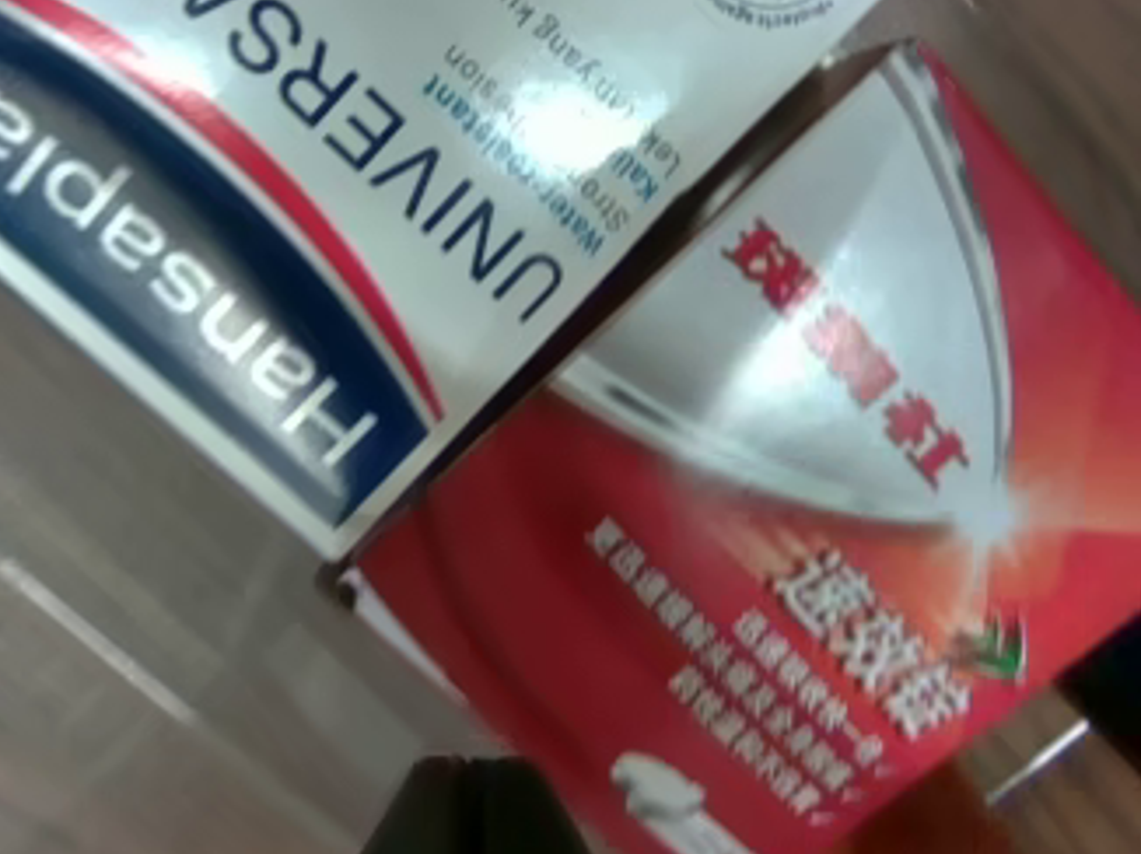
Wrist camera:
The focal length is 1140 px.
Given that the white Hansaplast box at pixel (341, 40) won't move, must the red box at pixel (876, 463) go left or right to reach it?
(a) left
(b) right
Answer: a
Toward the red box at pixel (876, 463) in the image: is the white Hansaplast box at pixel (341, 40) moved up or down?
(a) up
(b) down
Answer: b
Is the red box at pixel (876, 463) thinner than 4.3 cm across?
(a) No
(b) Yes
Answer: a
